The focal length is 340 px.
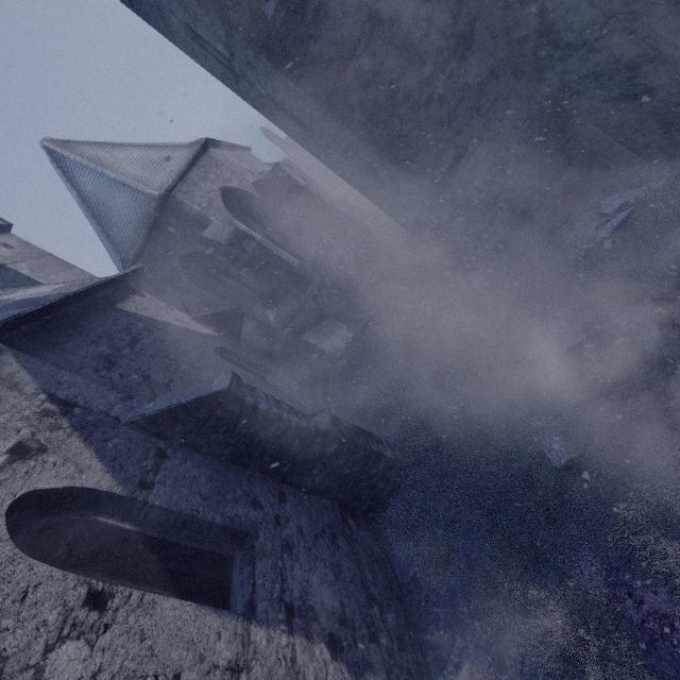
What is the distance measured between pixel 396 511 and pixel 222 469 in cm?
310

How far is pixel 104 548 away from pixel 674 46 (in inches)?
321

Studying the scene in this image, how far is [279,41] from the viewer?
496 centimetres

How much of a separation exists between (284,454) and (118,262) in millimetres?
10284

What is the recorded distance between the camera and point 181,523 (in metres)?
4.48

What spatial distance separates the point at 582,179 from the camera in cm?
639

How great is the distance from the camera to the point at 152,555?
4.12m

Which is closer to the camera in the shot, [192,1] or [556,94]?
[192,1]

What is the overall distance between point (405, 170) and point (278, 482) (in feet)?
19.3

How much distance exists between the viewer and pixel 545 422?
181 inches

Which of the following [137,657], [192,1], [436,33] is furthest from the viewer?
[436,33]

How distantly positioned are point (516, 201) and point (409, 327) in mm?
3638

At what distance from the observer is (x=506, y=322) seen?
6.09 metres

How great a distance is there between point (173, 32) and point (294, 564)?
9.64 m

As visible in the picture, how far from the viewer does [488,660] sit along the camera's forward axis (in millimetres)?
4094

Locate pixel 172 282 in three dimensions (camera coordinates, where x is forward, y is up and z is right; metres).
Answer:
(11.44, 1.95, -5.63)

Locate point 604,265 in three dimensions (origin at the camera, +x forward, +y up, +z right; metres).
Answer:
(5.23, 1.15, 4.06)

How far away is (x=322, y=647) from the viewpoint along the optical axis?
4.00 m

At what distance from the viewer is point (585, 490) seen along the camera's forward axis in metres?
3.79

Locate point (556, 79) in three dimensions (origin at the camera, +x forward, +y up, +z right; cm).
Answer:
(536, 411, 341)

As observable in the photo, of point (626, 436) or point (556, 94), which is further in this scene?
point (556, 94)

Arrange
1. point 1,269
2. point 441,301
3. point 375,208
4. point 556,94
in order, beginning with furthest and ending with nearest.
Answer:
1. point 375,208
2. point 1,269
3. point 441,301
4. point 556,94
